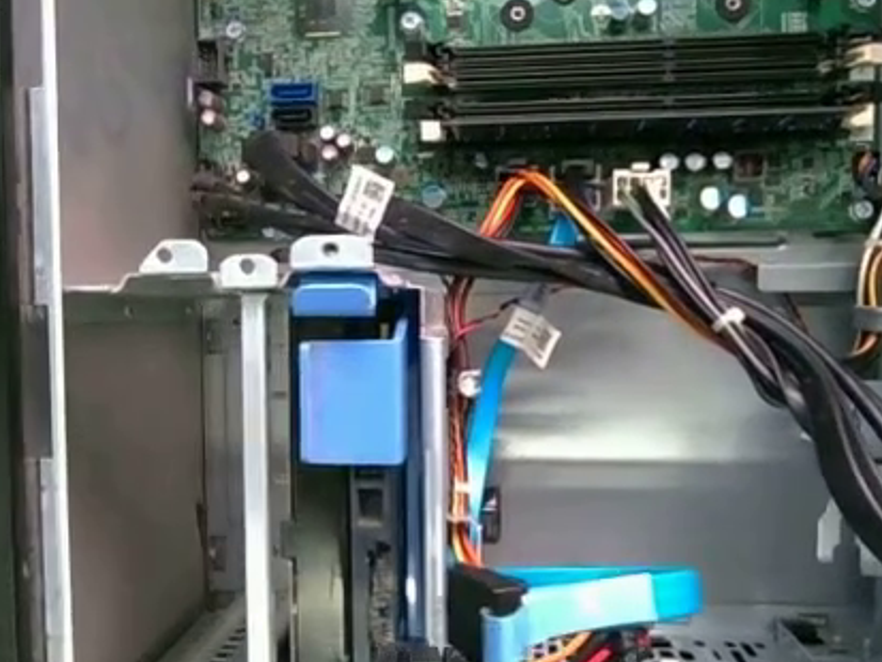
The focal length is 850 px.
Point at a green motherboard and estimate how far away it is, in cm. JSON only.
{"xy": [289, 9], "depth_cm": 31.4}
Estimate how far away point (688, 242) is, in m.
0.304
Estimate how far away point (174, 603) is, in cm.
29.1
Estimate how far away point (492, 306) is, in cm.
27.1
